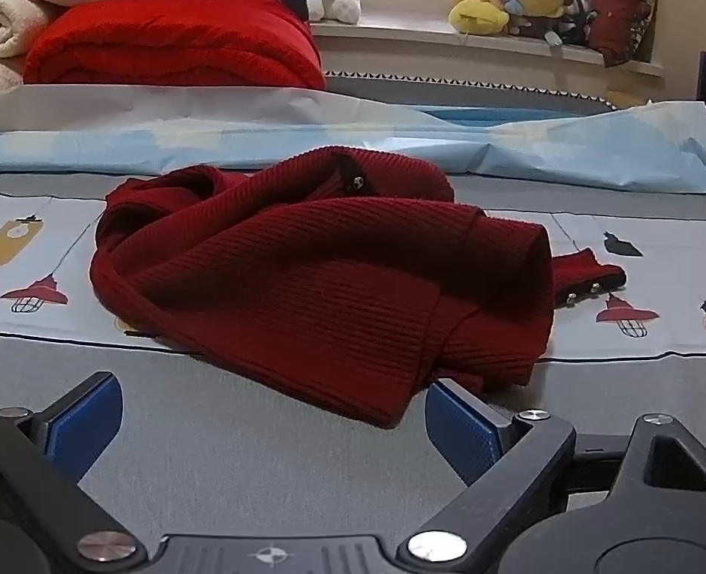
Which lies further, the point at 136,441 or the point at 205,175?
the point at 205,175

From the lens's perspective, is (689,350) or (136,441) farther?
(689,350)

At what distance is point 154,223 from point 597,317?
1.522 feet

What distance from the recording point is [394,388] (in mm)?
428

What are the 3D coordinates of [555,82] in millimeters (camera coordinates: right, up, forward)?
(581, 553, 1428)

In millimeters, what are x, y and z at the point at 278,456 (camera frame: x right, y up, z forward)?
(-49, -118, 375)

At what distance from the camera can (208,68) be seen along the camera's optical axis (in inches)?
35.78

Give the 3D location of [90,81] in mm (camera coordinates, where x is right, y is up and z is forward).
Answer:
(-472, 375, 895)

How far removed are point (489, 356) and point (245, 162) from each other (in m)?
0.546

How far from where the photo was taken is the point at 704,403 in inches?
16.85

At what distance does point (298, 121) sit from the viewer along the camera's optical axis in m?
0.959

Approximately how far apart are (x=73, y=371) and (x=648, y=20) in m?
1.610

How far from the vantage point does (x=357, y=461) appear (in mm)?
378

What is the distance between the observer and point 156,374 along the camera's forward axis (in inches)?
17.15

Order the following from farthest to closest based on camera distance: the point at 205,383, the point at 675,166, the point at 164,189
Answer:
the point at 675,166
the point at 164,189
the point at 205,383

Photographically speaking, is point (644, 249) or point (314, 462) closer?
point (314, 462)

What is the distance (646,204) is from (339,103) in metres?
0.561

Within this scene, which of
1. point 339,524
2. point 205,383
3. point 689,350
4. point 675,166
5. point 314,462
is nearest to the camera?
point 339,524

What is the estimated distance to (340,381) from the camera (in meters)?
0.429

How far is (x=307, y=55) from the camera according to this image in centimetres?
96.9

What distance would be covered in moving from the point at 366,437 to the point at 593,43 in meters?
1.467

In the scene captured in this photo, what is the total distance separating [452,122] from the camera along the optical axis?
1032 millimetres

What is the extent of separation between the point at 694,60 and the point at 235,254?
151.9 centimetres
